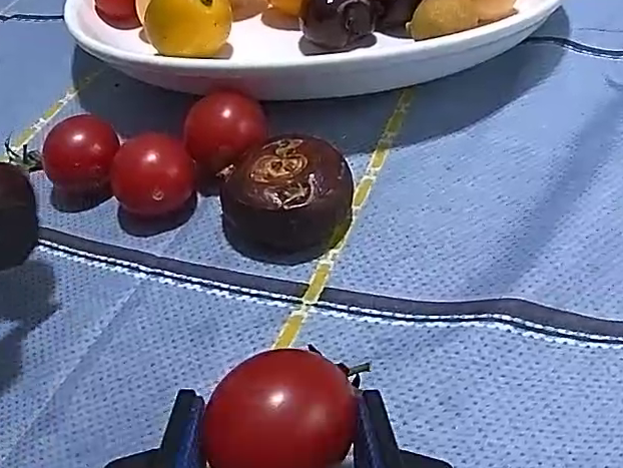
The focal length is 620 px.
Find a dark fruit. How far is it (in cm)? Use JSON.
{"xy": [285, 196], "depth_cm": 18.2}
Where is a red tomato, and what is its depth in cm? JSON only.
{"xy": [279, 418], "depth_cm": 11.0}
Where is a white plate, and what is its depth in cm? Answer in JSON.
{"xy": [263, 65], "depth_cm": 20.1}
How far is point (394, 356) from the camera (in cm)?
16.0
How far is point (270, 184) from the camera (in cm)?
18.6
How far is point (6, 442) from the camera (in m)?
0.16
